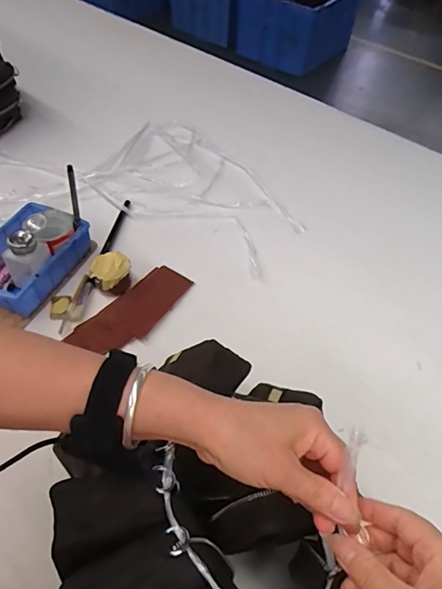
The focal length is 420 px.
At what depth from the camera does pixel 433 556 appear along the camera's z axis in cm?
25.1

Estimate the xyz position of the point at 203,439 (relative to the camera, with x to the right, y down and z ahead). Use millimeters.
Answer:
(-12, 97, 282)

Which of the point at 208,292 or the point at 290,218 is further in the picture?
the point at 290,218

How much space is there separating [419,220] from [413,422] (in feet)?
1.954

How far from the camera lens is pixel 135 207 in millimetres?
867

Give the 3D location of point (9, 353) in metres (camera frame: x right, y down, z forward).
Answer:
(-0.142, 0.040, 0.285)

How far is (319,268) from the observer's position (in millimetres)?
778

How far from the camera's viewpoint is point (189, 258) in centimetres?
77.6

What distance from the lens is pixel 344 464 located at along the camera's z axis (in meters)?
0.297

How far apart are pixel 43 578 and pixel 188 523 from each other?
9.38 inches

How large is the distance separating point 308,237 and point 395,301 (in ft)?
0.668

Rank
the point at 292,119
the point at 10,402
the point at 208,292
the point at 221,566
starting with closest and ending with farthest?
the point at 10,402 < the point at 221,566 < the point at 208,292 < the point at 292,119

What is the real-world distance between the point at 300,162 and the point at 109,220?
78.1cm

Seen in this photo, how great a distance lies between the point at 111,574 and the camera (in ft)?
1.041

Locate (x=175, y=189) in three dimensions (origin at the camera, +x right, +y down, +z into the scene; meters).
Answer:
(-0.097, -0.225, 0.906)

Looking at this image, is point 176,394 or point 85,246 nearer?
point 176,394

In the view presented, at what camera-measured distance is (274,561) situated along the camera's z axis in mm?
495

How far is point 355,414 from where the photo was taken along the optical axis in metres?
0.617

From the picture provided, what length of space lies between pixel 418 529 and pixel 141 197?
768mm

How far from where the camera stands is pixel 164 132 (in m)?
1.039

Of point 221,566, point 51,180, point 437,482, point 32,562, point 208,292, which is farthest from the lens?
point 51,180

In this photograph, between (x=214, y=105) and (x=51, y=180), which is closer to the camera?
(x=51, y=180)
